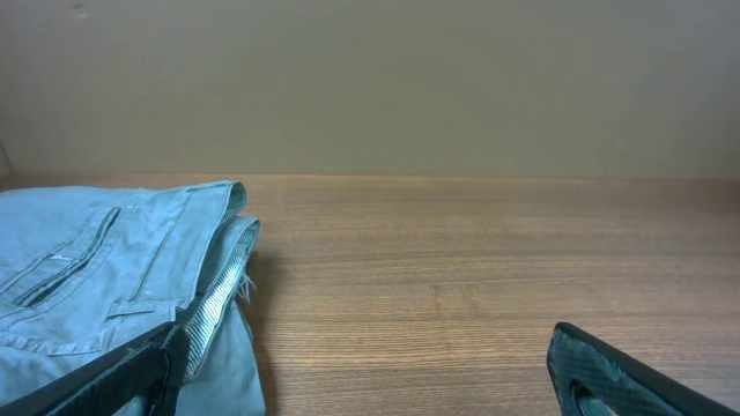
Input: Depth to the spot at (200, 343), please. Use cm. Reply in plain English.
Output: I'd say 23.9 cm.
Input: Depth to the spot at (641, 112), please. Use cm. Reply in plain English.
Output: I'd say 59.8 cm.
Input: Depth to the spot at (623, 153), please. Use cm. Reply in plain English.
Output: I'd say 63.3 cm.
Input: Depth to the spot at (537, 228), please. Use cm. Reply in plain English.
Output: I'd say 49.6 cm.
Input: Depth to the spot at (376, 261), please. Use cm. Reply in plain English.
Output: I'd say 41.8 cm.
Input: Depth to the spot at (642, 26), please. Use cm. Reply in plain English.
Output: I'd say 53.0 cm.
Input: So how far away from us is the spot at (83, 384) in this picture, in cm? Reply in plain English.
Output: Around 6.3 cm.
